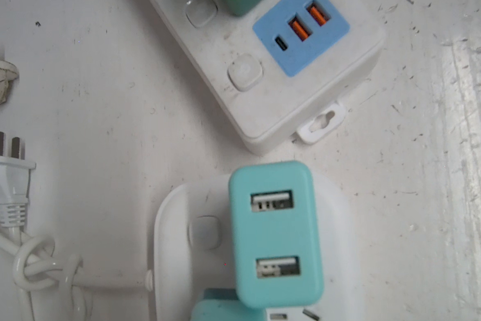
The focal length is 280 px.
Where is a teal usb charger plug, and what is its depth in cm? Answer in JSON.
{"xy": [271, 190], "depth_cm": 8.2}
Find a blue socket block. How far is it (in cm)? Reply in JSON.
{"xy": [293, 53], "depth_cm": 13.1}
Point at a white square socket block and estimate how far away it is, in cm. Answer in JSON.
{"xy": [274, 105], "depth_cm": 13.2}
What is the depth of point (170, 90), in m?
0.180
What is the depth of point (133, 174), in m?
0.183
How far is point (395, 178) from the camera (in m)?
0.144
